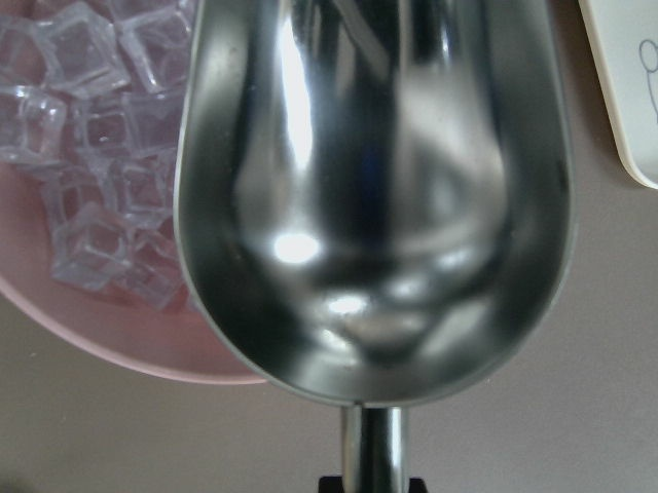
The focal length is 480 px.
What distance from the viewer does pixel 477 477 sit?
11.64 inches

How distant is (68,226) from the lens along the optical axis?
17.5 centimetres

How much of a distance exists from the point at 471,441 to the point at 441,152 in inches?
9.05

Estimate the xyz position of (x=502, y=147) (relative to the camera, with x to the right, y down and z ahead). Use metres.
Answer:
(0.045, -0.026, 0.125)

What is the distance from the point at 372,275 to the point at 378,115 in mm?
41

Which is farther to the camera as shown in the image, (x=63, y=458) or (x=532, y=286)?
(x=63, y=458)

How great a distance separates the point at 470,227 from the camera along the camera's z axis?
0.124 metres

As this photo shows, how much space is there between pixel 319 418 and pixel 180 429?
77 mm

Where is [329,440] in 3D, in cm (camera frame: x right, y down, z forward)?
(0.0, 11.3, 27.5)

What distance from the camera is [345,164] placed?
0.402ft

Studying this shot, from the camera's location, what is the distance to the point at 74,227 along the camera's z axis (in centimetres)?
17.5

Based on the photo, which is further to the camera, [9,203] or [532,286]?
[9,203]

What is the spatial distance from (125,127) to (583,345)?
28.4 cm

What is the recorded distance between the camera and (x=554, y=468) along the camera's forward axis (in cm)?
30.5

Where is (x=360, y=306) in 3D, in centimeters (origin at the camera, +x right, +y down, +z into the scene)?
(0.8, 1.6, 12.2)

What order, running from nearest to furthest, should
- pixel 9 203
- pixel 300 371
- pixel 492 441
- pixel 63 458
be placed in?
1. pixel 300 371
2. pixel 9 203
3. pixel 63 458
4. pixel 492 441

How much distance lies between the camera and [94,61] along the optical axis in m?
0.166

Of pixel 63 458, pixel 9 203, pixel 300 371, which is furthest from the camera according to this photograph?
pixel 63 458

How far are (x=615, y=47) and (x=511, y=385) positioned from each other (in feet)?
0.681

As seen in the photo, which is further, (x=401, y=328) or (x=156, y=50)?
(x=156, y=50)

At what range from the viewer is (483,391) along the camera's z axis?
289mm

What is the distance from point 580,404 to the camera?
0.302 m

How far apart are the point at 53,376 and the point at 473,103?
0.241 m
